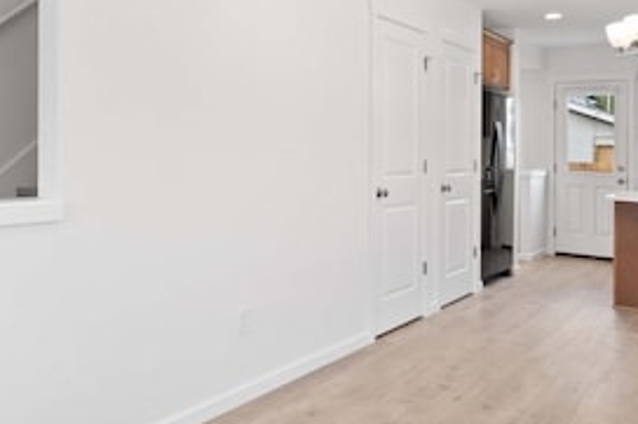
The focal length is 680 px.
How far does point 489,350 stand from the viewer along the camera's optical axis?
4.60 metres

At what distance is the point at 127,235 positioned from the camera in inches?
109

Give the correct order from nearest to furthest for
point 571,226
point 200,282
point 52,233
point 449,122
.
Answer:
point 52,233
point 200,282
point 449,122
point 571,226

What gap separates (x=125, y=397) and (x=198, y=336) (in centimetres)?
47

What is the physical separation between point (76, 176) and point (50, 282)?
15.8 inches

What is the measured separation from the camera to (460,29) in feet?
19.2

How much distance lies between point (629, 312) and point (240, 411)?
3.80 metres

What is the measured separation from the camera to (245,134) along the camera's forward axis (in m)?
3.41

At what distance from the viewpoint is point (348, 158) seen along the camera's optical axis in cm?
427

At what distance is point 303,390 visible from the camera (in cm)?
373

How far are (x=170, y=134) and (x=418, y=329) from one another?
275cm

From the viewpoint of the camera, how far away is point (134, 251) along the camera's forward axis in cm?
281

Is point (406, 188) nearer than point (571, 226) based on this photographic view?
Yes

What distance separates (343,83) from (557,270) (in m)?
4.61

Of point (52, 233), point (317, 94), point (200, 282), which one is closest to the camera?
point (52, 233)

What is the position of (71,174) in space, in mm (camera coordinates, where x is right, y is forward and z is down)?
(-939, 2501, -145)

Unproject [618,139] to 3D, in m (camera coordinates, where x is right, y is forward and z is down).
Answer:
(3.61, 8.64, -0.92)

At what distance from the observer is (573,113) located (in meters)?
8.96

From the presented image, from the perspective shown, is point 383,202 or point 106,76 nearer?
point 106,76

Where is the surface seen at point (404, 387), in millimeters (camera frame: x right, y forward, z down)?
(443, 3818, 928)

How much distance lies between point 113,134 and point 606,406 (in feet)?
9.10

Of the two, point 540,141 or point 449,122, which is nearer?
point 449,122

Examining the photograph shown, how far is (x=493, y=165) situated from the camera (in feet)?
21.9
